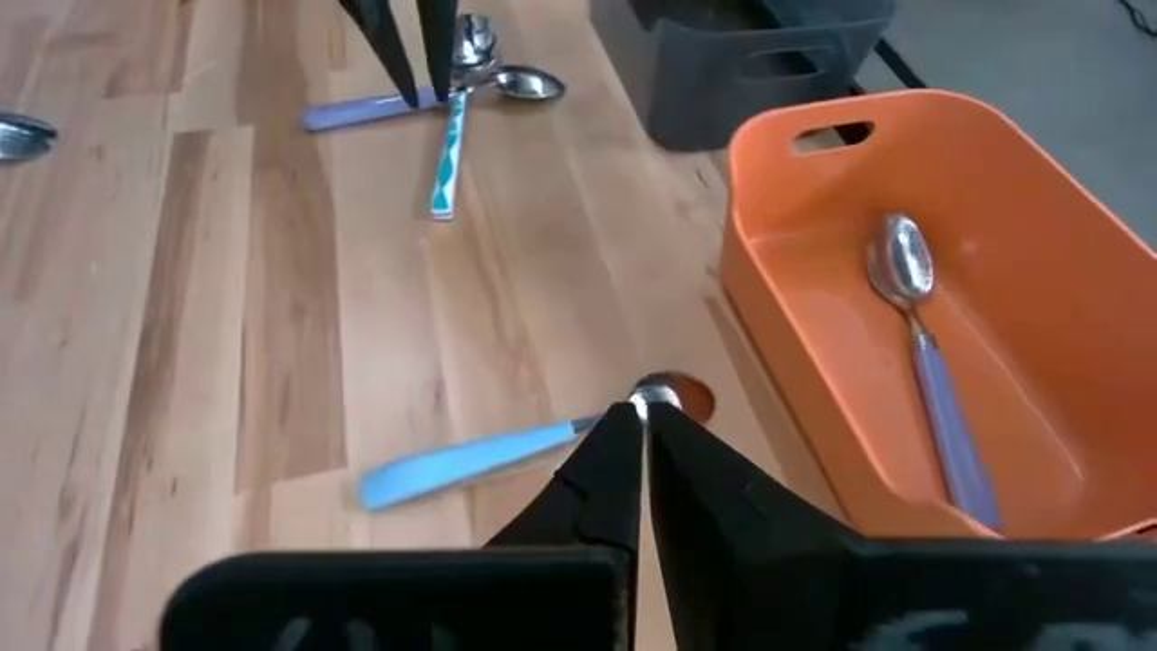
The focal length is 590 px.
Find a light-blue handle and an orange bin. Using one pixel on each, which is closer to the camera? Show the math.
Light-blue handle: at (416, 476), depth ≈ 22.9 cm
Orange bin: at (1038, 313), depth ≈ 27.1 cm
Depths: 22.9 < 27.1
Answer: light-blue handle
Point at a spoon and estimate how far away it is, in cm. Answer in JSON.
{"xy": [901, 277], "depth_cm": 29.9}
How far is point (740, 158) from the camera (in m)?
0.26
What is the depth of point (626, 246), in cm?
31.8
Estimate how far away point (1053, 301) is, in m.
0.26
